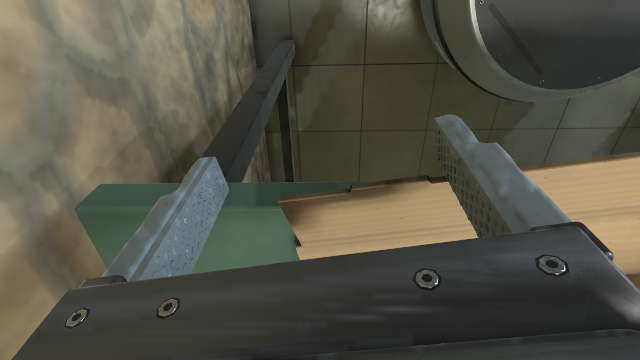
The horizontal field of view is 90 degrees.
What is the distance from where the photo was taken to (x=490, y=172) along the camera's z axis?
0.099m

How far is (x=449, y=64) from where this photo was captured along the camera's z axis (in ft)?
2.727

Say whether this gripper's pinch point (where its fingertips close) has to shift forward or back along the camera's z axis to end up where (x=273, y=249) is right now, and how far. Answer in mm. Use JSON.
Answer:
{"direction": "forward", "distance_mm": 65}

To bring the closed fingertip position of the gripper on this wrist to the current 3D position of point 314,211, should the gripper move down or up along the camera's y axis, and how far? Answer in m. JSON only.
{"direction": "down", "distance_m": 0.026}

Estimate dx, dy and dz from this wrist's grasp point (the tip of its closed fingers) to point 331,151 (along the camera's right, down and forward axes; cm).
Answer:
(3.6, -8.2, 90.0)

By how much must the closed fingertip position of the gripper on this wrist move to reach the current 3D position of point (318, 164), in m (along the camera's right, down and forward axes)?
(-0.007, -0.041, 0.928)

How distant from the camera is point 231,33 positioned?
26.27 inches

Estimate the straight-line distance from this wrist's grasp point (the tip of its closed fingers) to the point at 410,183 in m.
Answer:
0.042

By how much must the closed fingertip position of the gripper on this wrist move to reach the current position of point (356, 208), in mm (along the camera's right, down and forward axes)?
(16, 25, 0)

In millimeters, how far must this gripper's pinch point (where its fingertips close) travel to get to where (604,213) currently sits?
161

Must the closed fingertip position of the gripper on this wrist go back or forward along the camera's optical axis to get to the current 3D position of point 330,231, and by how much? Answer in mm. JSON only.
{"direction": "forward", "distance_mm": 26}

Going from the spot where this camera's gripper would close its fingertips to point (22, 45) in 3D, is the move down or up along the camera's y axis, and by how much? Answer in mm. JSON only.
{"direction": "up", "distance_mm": 77}

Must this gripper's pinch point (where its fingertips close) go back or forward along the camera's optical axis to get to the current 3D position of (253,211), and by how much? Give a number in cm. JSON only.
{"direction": "forward", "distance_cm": 4.7}

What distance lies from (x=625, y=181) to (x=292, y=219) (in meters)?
0.152

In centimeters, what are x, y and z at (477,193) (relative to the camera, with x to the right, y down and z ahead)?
(4.8, 0.4, 9.9)

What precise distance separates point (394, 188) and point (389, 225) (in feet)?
0.149

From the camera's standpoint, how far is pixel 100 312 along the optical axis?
0.220 feet

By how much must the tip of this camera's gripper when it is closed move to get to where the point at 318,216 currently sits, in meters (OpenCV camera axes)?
(-0.002, 0.029, 0.006)

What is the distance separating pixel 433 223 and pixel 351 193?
6.5 cm

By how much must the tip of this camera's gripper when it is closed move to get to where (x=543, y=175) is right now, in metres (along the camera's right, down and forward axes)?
(0.091, 0.009, -0.018)
